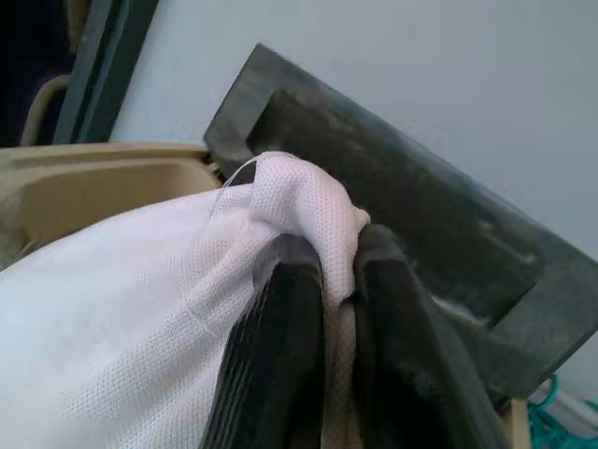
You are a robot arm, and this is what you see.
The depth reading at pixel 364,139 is 15.4 inches.
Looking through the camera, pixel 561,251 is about 12.5 inches away.
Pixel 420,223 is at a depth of 15.0 inches.
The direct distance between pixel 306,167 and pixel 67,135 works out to 33.4 inches.
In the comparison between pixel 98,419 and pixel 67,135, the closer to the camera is pixel 98,419.
